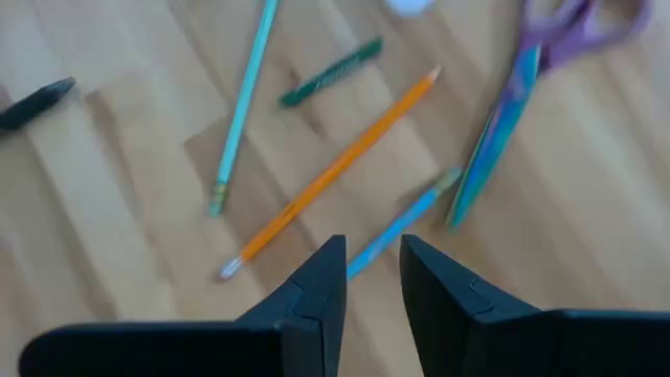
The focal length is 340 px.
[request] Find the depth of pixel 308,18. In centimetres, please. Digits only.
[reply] 21.9
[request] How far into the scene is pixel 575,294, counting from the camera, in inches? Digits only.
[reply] 7.9
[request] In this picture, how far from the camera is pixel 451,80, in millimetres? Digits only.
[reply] 209
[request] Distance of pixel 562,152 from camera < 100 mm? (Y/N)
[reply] N
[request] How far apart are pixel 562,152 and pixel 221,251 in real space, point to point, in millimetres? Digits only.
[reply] 216
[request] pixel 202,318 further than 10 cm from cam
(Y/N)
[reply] Y
